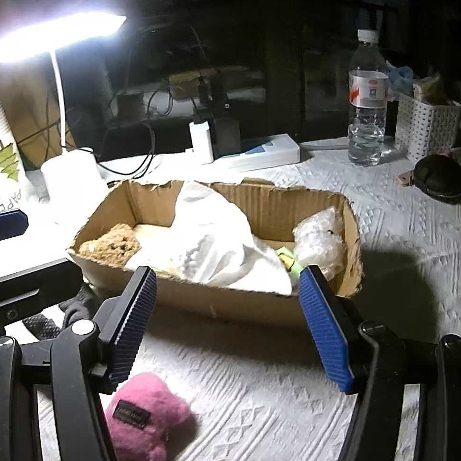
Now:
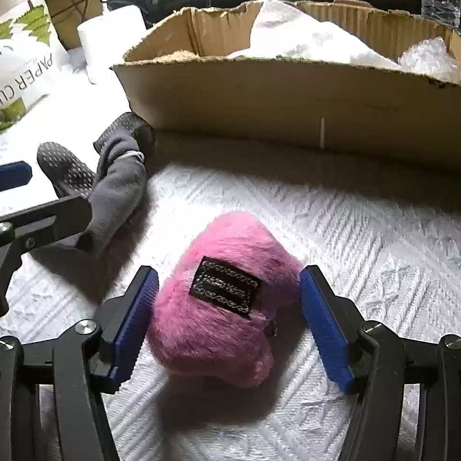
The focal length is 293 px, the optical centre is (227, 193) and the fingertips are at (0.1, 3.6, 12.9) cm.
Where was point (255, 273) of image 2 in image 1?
[146, 408]
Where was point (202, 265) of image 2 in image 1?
[119, 403]
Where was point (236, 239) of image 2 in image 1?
[138, 390]
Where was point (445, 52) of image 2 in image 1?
[331, 225]
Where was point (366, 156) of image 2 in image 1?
[247, 325]
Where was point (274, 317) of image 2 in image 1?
[164, 430]
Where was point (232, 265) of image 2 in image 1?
[133, 404]
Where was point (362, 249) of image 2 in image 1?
[231, 394]
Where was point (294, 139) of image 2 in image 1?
[196, 312]
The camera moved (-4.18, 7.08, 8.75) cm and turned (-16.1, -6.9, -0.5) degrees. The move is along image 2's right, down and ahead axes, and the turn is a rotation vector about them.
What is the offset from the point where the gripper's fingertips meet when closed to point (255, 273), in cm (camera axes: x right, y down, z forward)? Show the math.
In image 1: (146, 408)
Lens distortion: too large to triangulate
Depth by eye ≈ 10.9 cm
Right of the camera = (x − centre x) × depth / focal length = (255 − 227) × 10.9 / 293 = 1.0 cm
Down from the camera = (y − centre y) × depth / focal length = (273 − 193) × 10.9 / 293 = 3.0 cm
From the fingertips = (right, down, depth) − fingertips = (1.0, 3.0, 10.9) − (0.1, 3.6, 12.9) = (0.9, -0.6, -2.0) cm
Between the fingers? maybe
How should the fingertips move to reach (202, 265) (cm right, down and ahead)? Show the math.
In image 1: (119, 403)
Lens distortion: too large to triangulate
Depth by eye ≈ 11.1 cm
Right of the camera = (x − centre x) × depth / focal length = (202 − 227) × 11.1 / 293 = -0.9 cm
Down from the camera = (y − centre y) × depth / focal length = (265 − 193) × 11.1 / 293 = 2.7 cm
From the fingertips = (right, down, depth) − fingertips = (-0.9, 2.7, 11.1) − (0.1, 3.6, 12.9) = (-1.0, -0.9, -1.8) cm
Between the fingers? maybe
